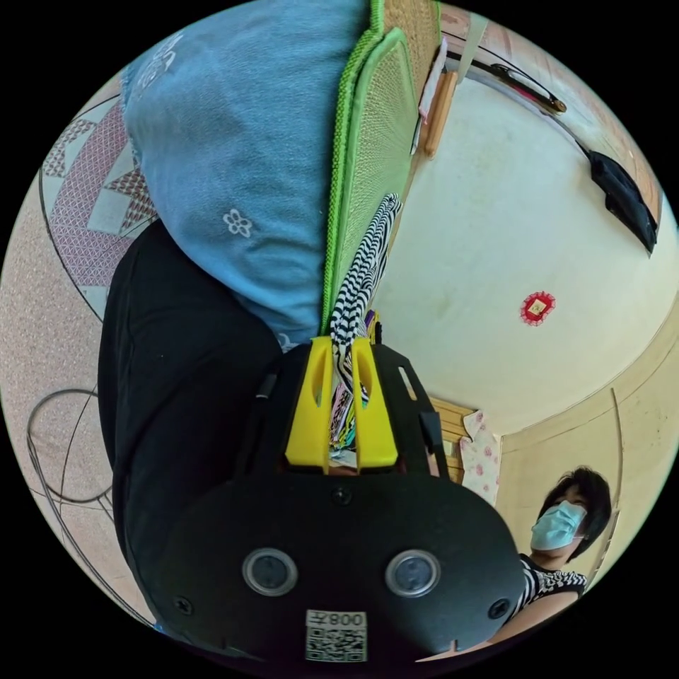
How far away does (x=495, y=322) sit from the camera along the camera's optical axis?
162.0 centimetres

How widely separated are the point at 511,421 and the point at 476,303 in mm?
2465

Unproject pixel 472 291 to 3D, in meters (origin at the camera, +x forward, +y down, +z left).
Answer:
(1.527, -0.498, -1.182)

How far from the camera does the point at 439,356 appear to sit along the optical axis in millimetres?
2140

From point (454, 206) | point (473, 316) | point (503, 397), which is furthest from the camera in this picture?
point (503, 397)

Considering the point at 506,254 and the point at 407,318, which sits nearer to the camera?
the point at 506,254

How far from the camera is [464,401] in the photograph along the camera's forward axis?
2.49 metres

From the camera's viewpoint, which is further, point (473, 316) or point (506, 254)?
point (473, 316)

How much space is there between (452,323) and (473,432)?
1.78 meters

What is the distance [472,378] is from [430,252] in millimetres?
1657

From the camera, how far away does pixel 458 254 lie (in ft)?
4.50

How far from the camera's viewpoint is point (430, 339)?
2022mm

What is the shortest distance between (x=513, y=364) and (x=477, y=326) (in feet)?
2.56

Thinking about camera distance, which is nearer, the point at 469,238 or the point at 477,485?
the point at 469,238

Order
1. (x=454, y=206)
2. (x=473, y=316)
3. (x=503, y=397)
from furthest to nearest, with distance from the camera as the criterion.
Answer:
(x=503, y=397), (x=473, y=316), (x=454, y=206)

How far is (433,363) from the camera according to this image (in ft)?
7.30

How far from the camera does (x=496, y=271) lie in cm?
132.1

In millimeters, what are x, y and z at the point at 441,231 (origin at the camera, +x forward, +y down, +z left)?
(1304, -904, -790)

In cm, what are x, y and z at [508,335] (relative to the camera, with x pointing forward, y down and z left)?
(164.0, -11.3, -174.4)

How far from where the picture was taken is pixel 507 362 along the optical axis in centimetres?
183.7

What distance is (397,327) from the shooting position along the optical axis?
2063mm

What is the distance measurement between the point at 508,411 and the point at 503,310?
1865 millimetres

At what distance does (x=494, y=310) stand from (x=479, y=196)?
1035 mm
